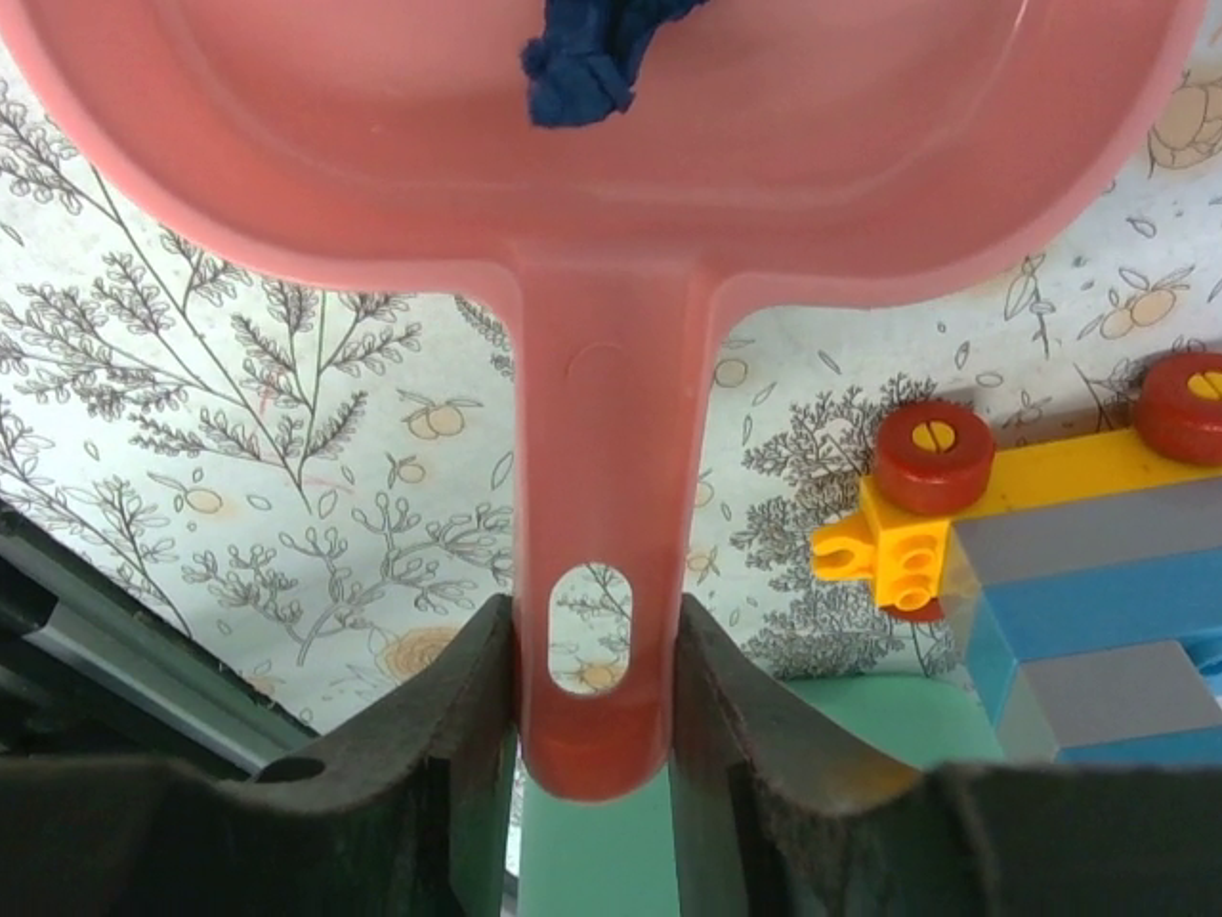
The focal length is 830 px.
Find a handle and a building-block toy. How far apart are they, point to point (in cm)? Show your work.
Handle: at (611, 316), depth ≈ 10.2 cm
Building-block toy: at (1095, 698), depth ≈ 16.2 cm
Gap in the image plane ≈ 11.6 cm
Depth gap = 16.2 - 10.2 = 6.0 cm
Total distance = √(gap in the image plane² + depth gap²) = √(11.6² + 6.0²) = 13.1 cm
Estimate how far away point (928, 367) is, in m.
0.197
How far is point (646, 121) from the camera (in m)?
0.114
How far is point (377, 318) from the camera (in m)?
0.177
